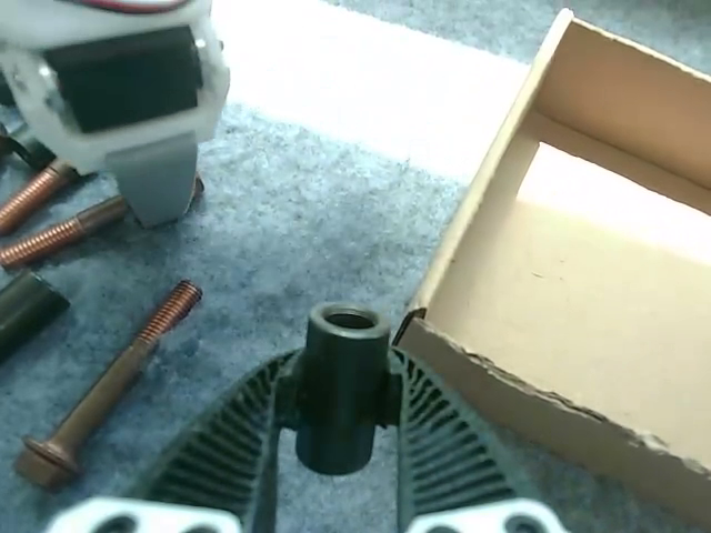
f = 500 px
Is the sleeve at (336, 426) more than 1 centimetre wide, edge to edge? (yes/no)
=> Yes.
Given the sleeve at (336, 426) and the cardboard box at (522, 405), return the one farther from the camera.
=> The cardboard box.
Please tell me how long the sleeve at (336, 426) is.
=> 3.7 centimetres.
